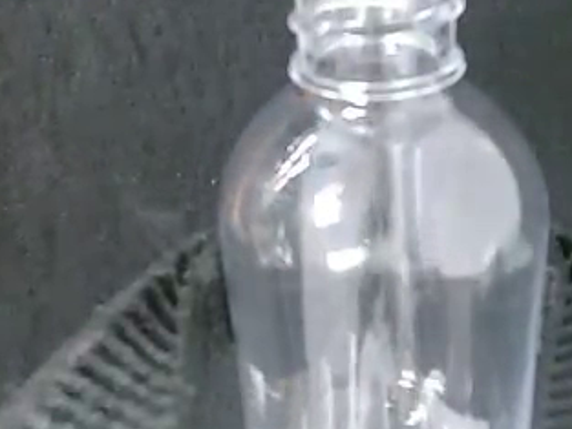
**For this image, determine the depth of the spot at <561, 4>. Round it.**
8in

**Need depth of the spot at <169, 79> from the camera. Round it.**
8in

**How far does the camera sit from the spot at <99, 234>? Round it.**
8in

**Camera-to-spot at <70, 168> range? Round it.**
8in

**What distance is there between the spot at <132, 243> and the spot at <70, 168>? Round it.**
1in

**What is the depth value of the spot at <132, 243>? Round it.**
8in

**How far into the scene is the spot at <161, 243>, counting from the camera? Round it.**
8in

